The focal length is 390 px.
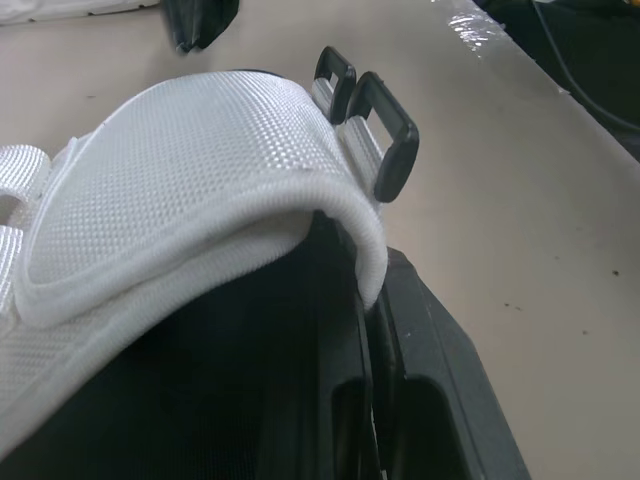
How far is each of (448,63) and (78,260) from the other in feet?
0.763

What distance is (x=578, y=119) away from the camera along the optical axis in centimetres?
18.5

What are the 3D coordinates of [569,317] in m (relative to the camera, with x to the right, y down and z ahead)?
(0.078, 0.024, 0.123)

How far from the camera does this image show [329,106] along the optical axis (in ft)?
0.357

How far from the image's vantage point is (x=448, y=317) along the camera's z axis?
66 millimetres

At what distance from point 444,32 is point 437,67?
0.159ft

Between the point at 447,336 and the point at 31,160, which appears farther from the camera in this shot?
the point at 31,160

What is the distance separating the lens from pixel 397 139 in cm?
7.4

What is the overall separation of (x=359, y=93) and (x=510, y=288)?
0.271 ft

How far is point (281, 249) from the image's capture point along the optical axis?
62 millimetres

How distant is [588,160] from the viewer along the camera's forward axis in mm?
167

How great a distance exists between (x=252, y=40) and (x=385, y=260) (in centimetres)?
26.4

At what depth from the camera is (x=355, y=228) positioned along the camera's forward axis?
6.4 centimetres

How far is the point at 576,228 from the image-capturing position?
0.145 metres

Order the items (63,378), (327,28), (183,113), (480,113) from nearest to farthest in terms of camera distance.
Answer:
1. (63,378)
2. (183,113)
3. (480,113)
4. (327,28)

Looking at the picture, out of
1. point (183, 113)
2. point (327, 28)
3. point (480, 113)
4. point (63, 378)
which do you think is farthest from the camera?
point (327, 28)

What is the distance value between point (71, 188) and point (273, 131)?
4.9cm

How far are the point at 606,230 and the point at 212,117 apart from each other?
0.473 feet

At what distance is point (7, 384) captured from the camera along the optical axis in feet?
0.206

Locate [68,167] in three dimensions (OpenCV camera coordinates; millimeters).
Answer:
(-64, -19, 99)

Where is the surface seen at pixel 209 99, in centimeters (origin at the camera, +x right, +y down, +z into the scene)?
(-2.5, -3.1, 8.7)

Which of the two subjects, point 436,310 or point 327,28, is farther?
point 327,28

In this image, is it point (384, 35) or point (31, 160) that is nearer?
point (31, 160)
